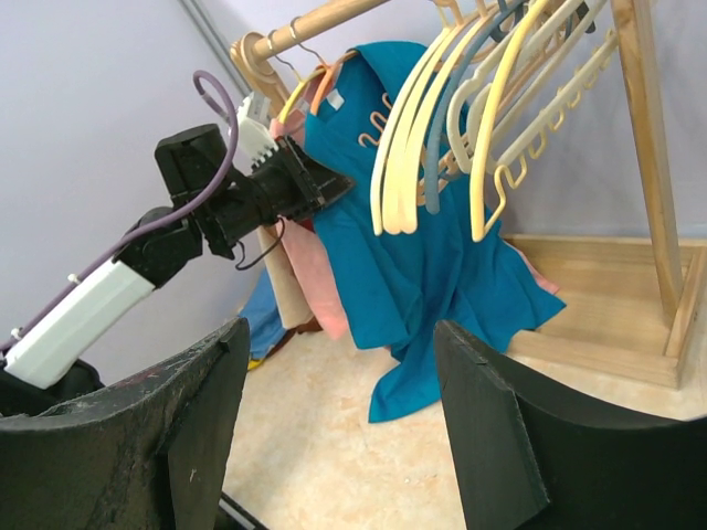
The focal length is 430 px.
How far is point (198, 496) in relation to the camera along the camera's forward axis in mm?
98

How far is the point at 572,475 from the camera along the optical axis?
0.198 feet

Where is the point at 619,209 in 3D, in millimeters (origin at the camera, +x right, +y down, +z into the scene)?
(491, -110, 791)

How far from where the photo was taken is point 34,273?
0.780 meters

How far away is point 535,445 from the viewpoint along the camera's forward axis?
0.235ft

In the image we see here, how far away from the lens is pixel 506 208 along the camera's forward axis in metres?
0.929

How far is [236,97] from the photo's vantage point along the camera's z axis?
1.072 metres

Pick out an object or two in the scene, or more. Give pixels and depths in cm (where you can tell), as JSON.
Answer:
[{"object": "orange-tan hanger", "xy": [331, 70]}, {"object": "t-shirt", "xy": [431, 265], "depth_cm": 70.2}]

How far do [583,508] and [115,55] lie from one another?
1067 millimetres

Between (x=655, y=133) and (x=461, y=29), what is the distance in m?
0.229

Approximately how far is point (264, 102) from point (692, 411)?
651 millimetres

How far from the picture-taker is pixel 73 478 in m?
0.053

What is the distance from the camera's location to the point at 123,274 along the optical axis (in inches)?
17.82

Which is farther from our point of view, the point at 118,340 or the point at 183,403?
the point at 118,340

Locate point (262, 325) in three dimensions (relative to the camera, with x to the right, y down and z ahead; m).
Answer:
(-0.215, 0.134, 1.026)

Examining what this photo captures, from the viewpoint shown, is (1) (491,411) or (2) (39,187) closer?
(1) (491,411)

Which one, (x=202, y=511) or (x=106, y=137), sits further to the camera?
(x=106, y=137)

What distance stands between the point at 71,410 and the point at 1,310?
87.6 centimetres
